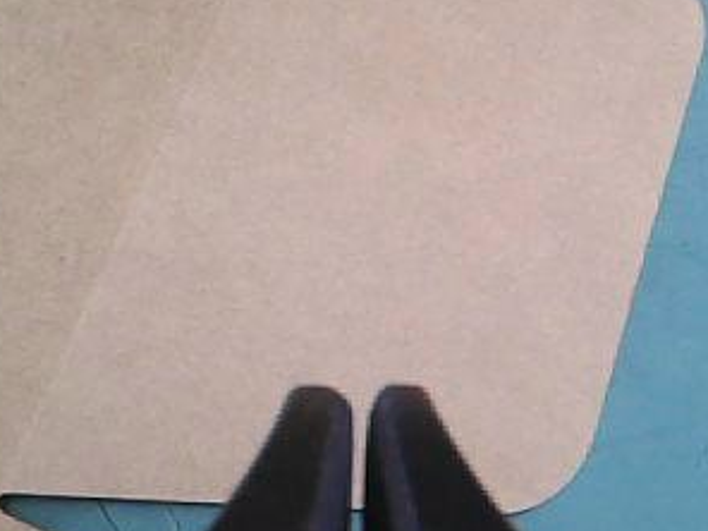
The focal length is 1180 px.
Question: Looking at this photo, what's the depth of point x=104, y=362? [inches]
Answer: 8.8 in

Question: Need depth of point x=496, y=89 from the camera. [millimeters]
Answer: 243 mm

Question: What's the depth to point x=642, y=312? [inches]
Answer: 9.1 in

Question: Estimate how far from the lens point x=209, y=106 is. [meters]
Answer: 0.240 m

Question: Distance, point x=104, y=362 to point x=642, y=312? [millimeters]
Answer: 103 mm

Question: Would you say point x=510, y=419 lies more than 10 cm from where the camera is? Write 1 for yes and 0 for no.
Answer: 1

